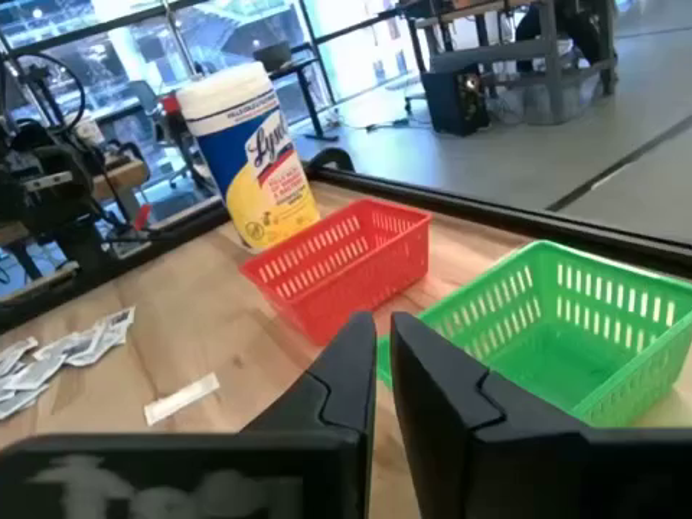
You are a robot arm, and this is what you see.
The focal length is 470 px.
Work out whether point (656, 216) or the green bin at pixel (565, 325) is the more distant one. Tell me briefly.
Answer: Farther: point (656, 216)
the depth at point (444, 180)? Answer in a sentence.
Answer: The depth is 2613 mm.
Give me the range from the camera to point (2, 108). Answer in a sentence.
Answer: That's 509 mm.
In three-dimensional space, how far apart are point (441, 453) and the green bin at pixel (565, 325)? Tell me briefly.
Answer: Looks like 270 mm.
